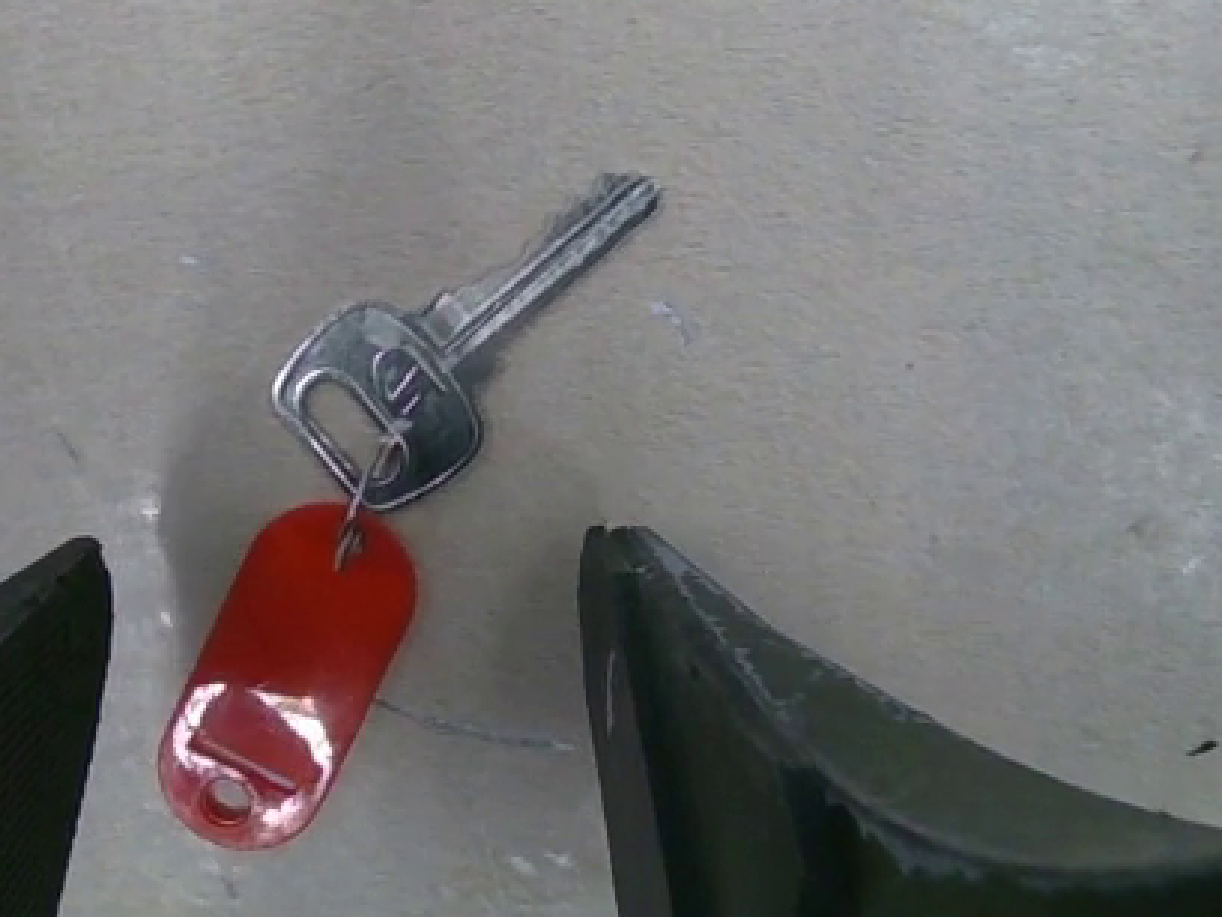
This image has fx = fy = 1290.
the red-tagged key at [312, 622] real-world length ... 0.047 m
width across the red-tagged key at [312, 622] ... 0.022 m
